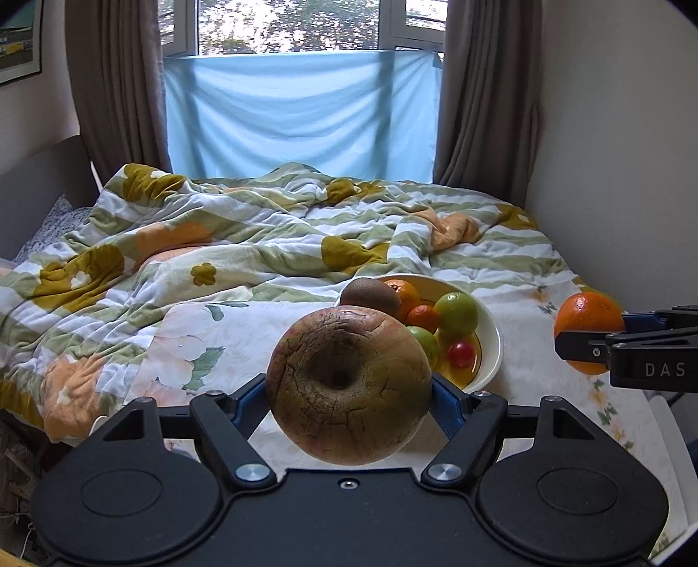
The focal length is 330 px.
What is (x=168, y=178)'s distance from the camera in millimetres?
881

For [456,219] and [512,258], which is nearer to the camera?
[512,258]

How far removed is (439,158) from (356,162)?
0.39 m

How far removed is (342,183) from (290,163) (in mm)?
297

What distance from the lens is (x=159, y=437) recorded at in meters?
0.07

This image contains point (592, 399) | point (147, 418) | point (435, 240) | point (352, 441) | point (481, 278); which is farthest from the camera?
point (435, 240)

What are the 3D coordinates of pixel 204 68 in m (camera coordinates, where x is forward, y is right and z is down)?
(1.067, -0.650, -1.063)

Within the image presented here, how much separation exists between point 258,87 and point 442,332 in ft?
4.54

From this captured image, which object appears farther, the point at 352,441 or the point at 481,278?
the point at 481,278

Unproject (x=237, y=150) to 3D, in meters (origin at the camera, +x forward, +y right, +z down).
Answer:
(1.350, -0.526, -0.729)

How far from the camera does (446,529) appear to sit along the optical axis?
4.5 cm

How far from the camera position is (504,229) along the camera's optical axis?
3.208 ft

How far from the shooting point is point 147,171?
89.3cm

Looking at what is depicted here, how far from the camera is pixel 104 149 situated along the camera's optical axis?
1.06m

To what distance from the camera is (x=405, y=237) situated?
0.81m

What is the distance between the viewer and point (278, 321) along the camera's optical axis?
0.39 m

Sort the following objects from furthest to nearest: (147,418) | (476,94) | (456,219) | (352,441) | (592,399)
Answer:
(476,94) → (456,219) → (592,399) → (352,441) → (147,418)

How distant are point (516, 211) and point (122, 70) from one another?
1730mm

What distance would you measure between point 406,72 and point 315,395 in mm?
1518

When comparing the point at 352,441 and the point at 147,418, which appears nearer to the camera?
the point at 147,418

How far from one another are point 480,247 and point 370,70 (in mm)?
939

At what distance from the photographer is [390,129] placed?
1.34 metres

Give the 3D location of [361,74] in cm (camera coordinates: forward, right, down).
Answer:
(116.5, 5.6, -100.9)
